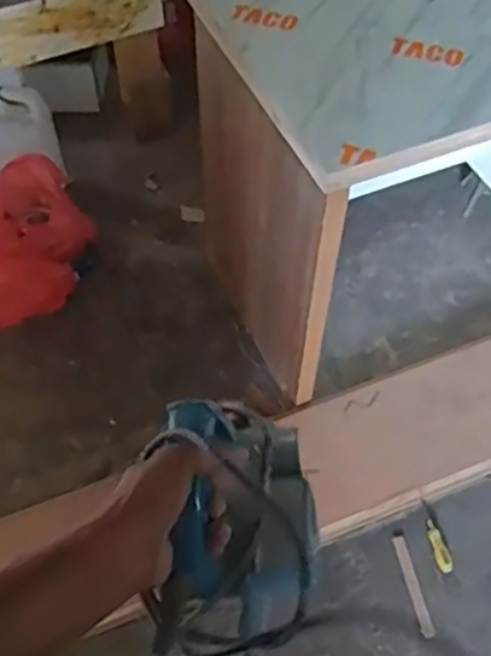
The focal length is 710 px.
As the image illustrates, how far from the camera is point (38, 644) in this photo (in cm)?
40.8

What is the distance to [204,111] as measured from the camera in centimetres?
166.8

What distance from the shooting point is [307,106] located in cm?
111.7

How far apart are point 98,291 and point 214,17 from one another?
882 millimetres

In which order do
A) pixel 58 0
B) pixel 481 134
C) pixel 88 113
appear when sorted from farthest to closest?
pixel 88 113 → pixel 58 0 → pixel 481 134

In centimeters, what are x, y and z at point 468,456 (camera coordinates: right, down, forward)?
(47.7, 27.7, 153.1)

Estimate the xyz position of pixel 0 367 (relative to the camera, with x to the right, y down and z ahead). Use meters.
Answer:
(-0.601, 0.096, 1.713)

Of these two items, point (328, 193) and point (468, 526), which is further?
point (468, 526)

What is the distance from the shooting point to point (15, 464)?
1.646 metres

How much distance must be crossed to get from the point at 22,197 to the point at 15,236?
10.5 centimetres

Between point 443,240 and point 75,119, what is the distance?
45.62 inches

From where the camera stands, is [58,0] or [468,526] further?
[58,0]

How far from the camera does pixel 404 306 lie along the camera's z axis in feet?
6.206

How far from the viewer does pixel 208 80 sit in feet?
5.281

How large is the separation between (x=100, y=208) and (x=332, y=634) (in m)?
1.303

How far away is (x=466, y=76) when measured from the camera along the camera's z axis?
117.9 cm

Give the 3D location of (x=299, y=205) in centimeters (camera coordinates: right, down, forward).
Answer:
(8.8, -19.9, 120.2)

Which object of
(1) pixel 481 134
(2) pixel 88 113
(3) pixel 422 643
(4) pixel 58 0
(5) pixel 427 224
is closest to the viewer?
(1) pixel 481 134

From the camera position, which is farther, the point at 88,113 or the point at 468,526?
the point at 88,113

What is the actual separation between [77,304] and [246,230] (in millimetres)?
537

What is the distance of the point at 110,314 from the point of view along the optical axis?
188.6 centimetres

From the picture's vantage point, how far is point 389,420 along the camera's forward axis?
1.586m

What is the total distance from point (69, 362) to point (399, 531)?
2.904ft
